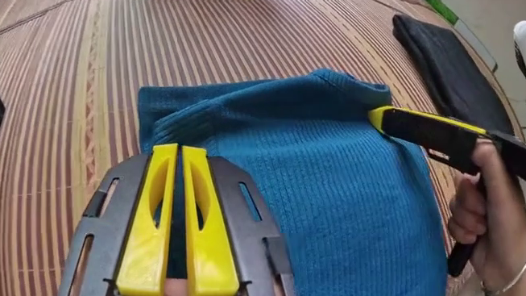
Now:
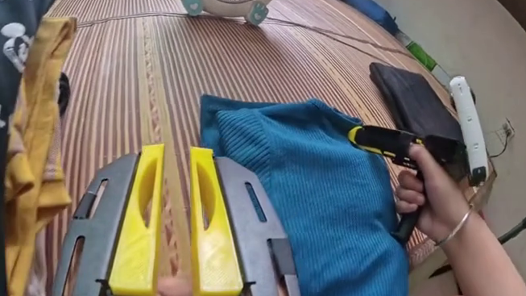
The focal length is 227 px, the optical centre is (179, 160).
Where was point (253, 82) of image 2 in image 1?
[234, 52]
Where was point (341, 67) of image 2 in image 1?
[357, 21]
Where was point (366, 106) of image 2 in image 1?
[394, 72]
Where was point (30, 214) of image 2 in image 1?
out of view
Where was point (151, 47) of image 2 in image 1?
[99, 28]
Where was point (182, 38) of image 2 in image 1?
[143, 9]
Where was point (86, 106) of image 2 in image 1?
[17, 118]
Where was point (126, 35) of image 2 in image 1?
[75, 18]
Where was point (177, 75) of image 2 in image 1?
[127, 59]
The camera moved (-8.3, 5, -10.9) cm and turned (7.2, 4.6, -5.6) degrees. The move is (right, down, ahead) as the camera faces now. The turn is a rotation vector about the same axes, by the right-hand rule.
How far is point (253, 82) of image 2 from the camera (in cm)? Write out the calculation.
Same point in image 1: (234, 52)
Lens distortion: too large to triangulate
Depth by eye ≈ 43.2 cm
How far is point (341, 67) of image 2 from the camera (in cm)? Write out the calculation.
Same point in image 1: (357, 21)
Lens distortion: too large to triangulate
Depth by eye ≈ 52.7 cm
